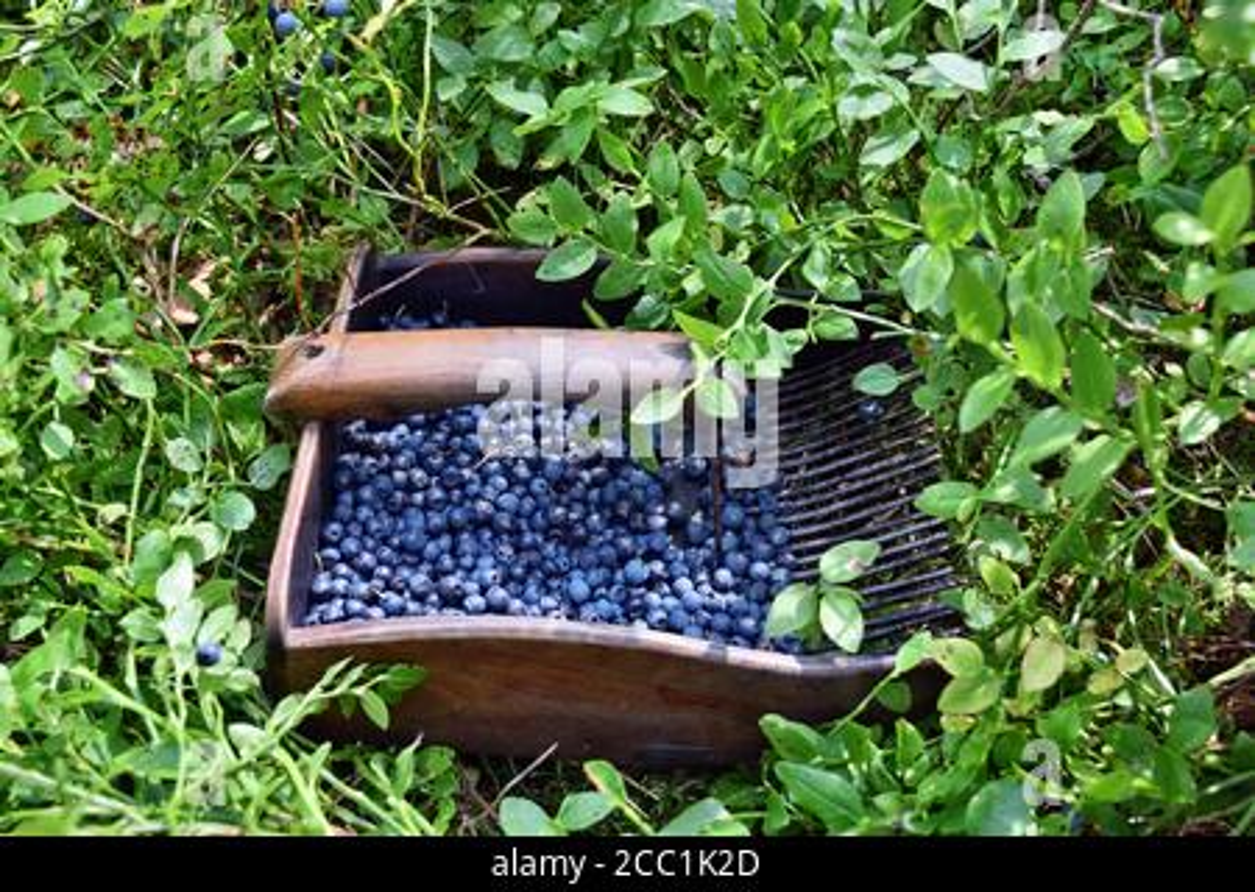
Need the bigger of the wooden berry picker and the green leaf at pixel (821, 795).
wooden berry picker
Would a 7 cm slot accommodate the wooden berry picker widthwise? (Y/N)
N.
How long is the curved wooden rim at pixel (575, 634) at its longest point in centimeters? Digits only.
19.2
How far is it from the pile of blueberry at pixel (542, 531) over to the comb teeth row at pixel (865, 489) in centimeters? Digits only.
11.4
